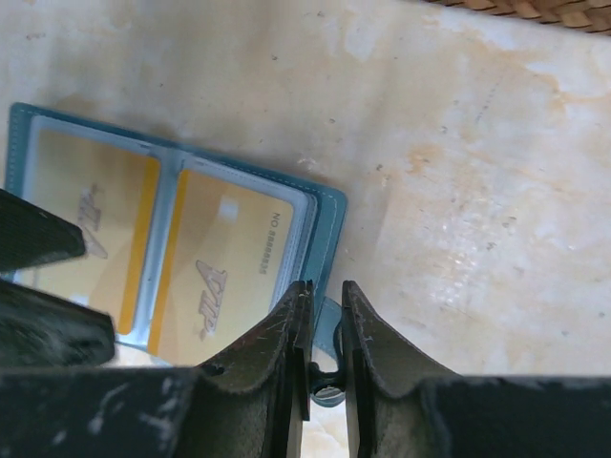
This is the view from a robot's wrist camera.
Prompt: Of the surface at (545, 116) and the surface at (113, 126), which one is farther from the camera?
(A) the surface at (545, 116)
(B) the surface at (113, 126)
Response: B

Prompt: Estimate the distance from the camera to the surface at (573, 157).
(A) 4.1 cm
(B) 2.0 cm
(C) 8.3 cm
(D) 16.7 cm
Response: D

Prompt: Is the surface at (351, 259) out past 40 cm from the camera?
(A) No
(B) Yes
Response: A

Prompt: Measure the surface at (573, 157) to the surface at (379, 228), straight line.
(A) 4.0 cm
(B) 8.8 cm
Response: B

